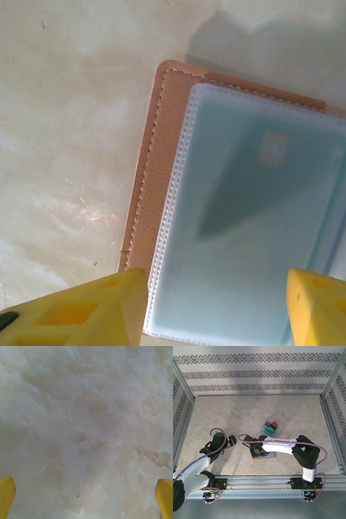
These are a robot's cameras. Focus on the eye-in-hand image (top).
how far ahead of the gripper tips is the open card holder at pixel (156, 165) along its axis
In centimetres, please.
2.4 centimetres
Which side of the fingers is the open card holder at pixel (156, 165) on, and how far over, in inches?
0.8 inches to the left
